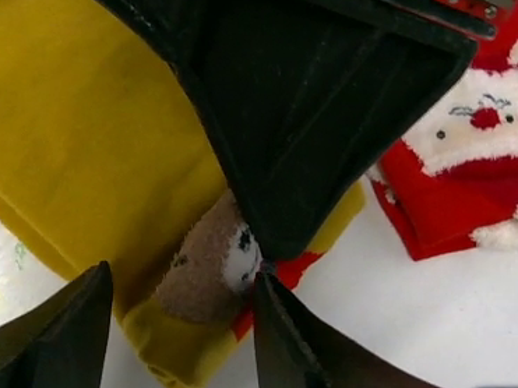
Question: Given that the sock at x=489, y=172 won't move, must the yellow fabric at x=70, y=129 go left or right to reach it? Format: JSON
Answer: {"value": "right"}

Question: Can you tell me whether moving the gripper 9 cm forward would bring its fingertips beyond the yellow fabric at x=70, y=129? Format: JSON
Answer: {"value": true}

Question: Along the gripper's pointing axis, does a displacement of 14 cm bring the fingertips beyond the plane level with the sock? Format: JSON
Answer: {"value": true}

